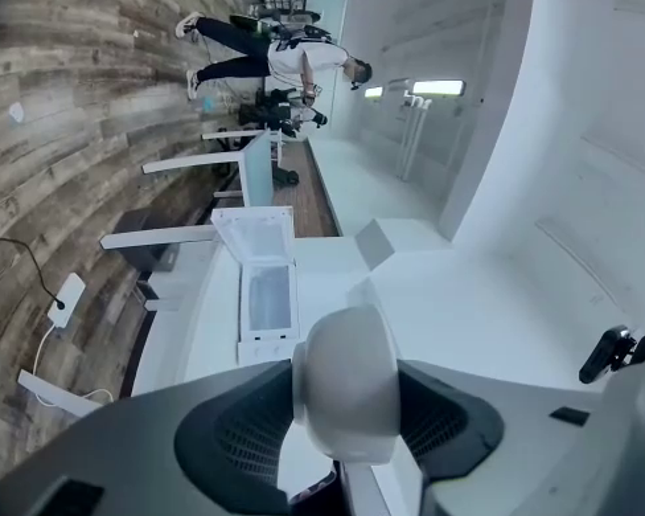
Camera-to-bowl at [344, 379] range?
[A] 0.09 m
[B] 0.18 m
A
How far is point [461, 107] from where the picture was taken?
[A] 1.77 m
[B] 3.87 m
A
In this image, which is closer: point [226, 129] or point [324, 144]?
[A] point [324, 144]
[B] point [226, 129]
B
Range to point [307, 279]?
[A] 2.16 m
[B] 4.00 m
[C] 1.16 m
[D] 0.63 m
C
